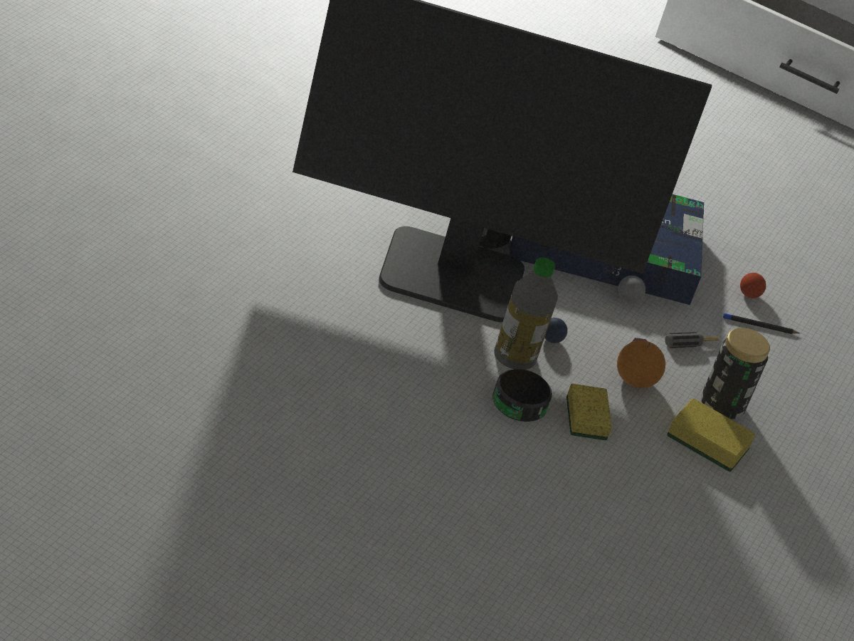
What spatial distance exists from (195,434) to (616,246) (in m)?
0.743

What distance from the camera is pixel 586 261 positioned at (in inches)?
125.74

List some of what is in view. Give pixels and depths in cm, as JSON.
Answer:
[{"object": "pencil", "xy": [759, 323], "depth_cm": 321.2}, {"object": "monitor", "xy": [492, 143], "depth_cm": 297.3}]

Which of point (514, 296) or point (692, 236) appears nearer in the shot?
point (514, 296)

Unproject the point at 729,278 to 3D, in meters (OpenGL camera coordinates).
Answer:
(0.509, 0.070, -3.302)

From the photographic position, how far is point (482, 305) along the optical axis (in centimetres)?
308.4

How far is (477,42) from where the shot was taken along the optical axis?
2.873m

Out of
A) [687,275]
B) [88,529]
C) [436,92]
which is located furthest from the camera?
[687,275]

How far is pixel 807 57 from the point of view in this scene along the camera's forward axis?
3.723 meters

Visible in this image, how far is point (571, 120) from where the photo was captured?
292.4 centimetres

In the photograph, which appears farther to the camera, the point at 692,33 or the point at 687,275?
the point at 692,33

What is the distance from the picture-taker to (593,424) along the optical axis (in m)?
2.896

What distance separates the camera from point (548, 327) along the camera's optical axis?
3.043 m

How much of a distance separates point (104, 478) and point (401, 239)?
2.441 ft

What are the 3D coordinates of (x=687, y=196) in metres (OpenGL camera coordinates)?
(0.460, 0.218, -3.464)

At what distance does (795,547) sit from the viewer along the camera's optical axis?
2830 mm

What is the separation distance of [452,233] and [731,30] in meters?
0.961

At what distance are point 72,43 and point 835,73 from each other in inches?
55.91
